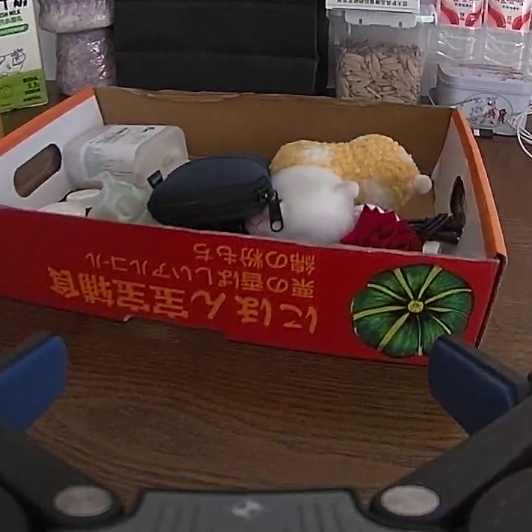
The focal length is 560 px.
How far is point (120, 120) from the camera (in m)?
0.501
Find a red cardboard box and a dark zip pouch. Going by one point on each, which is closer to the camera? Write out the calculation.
Red cardboard box: pixel (361, 302), depth: about 25.9 cm
Dark zip pouch: pixel (212, 191), depth: about 30.2 cm
Comparison: 25.9 < 30.2
Answer: red cardboard box
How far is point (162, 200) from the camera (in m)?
0.307
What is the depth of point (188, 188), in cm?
30.5
